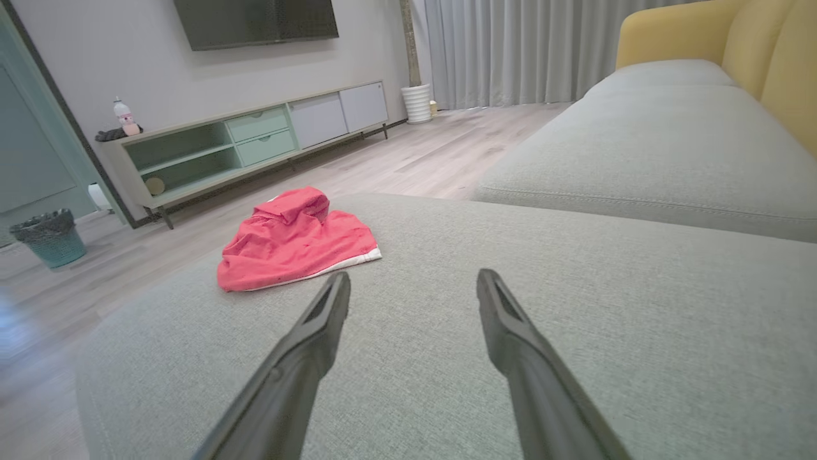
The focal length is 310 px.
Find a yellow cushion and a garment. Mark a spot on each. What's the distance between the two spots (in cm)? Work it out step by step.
Yellow cushion: pixel (750, 48), depth ≈ 116.5 cm
Garment: pixel (299, 241), depth ≈ 40.9 cm
Difference in the image plane ≈ 172.0 cm
Depth difference = 116.5 − 40.9 = 75.6 cm
Total distance = √(difference in the image plane² + depth difference²) = √(172.0² + 75.6²) = 187.9 cm
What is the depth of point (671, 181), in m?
0.462
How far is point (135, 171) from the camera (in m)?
1.637
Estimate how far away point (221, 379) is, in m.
0.250
